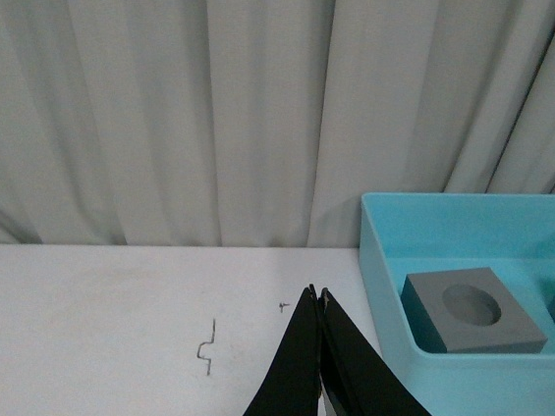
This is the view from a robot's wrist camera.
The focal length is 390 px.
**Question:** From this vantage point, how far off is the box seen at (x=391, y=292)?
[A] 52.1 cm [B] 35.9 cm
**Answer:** B

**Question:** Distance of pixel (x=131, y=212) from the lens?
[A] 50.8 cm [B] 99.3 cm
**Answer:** A

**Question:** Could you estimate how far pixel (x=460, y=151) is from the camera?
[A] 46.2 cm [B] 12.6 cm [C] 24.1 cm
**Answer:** A

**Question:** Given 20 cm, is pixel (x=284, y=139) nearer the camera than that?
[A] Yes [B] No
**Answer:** B

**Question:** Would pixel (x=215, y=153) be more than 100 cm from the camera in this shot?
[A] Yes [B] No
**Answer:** B

